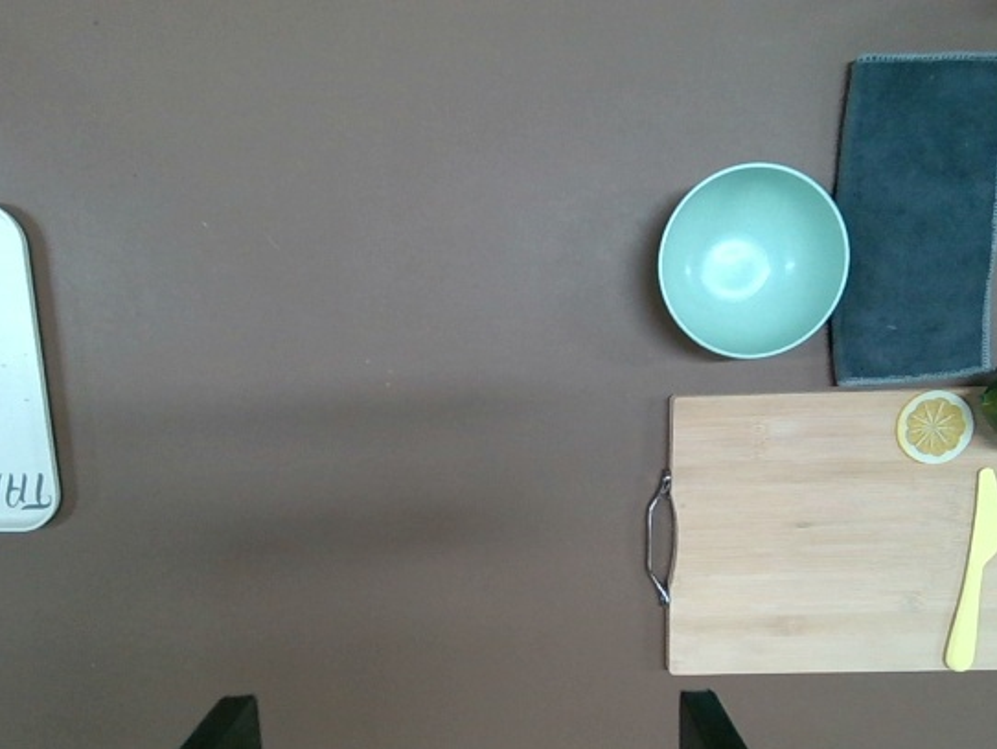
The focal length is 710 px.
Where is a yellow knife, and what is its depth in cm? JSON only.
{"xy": [986, 516], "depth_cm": 56.6}
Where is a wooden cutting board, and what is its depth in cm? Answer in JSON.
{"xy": [823, 543], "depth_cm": 57.4}
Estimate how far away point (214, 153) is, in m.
0.541
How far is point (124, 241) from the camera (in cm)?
55.5
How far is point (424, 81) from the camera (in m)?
0.528
